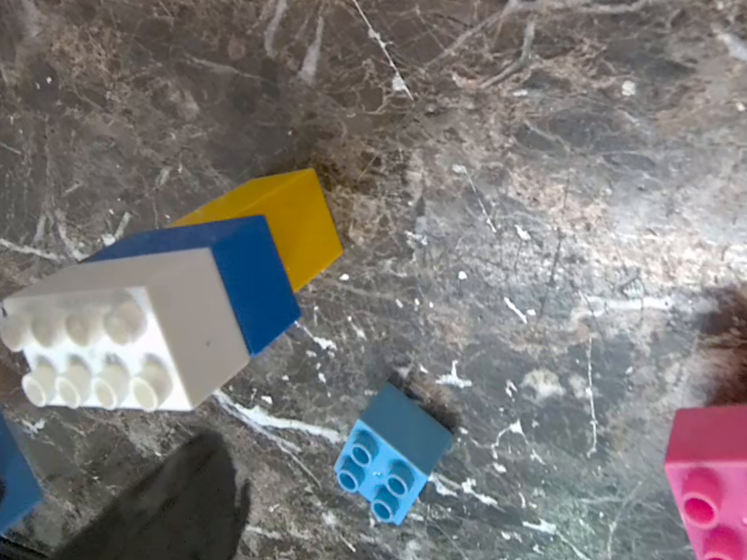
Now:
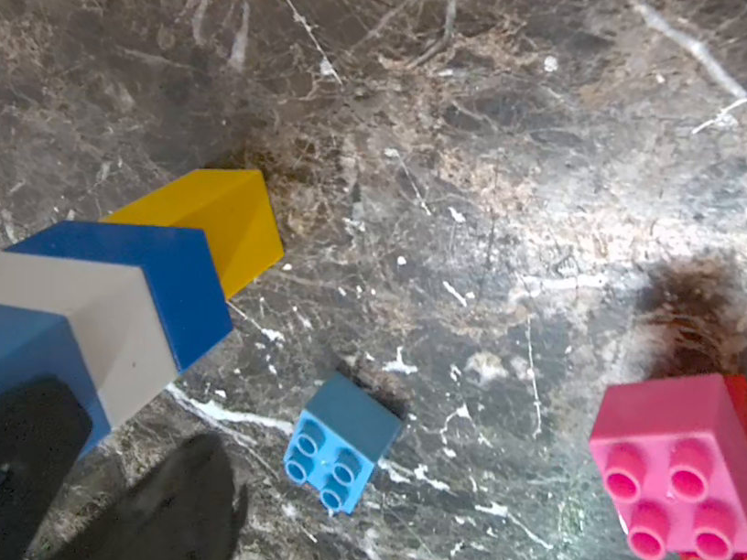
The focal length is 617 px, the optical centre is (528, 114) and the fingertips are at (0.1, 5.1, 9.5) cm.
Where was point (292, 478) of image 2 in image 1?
[341, 487]
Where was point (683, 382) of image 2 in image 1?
out of view
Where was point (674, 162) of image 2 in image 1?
out of view
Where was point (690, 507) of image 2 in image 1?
out of view
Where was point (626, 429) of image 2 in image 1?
[703, 454]
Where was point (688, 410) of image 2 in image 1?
out of view
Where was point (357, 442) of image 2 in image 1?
[410, 454]
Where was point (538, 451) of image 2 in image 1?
[592, 470]
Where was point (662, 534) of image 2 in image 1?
out of view
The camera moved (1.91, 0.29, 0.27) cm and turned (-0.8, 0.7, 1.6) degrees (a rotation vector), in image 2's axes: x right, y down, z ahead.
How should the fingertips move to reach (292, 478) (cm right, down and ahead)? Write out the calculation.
In image 1: (341, 487)
Lens distortion: small
Corrected for the turn = (341, 487) rotated by (0.8, -0.7, -1.6) degrees = (345, 482)
Shift in x = 345 − 292 = 53 px
Pixels from centre = 345 − 528 = -183 px
Depth = (focal length × move right − pixels from centre × move ahead) / shift = (617 × 1.91 − (-183) × 0.27) / 53 = (1178.47 − (-49.41)) / 53 = 1227.88 / 53 = 23.2 cm
Right of the camera ≈ -8.9 cm
Down from the camera ≈ 12.8 cm
Offset = (right, down, depth) − fingertips = (-8.9, 12.8, 23.2) − (0.1, 5.1, 9.5) = (-9.0, 7.7, 13.7) cm
Between the fingers? no
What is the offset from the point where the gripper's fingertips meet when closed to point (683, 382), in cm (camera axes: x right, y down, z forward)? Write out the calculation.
In image 1: out of view, so can't triangulate
Estimated depth ≈ 15.6 cm
Right of the camera ≈ 3.9 cm
Down from the camera ≈ 6.3 cm
Offset = (right, down, depth) − fingertips = (3.9, 6.3, 15.6) − (0.1, 5.1, 9.5) = (3.8, 1.2, 6.1) cm
Between the fingers? no
